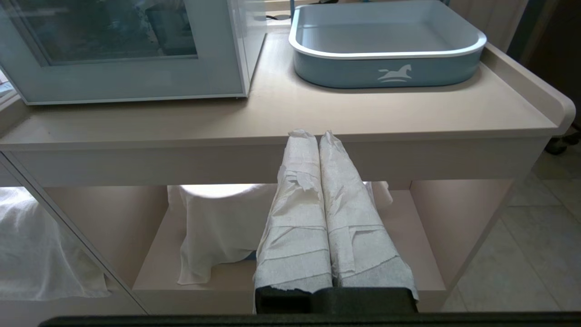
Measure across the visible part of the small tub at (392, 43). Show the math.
Actual span ≈ 32.6 cm
Opposite edges: (293, 47), (486, 40)
Span in the image = √((486 - 293)² + (47 - 40)²) = 193 px
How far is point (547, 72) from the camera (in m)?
2.012
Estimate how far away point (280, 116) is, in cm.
45.4
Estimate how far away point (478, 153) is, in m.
0.438
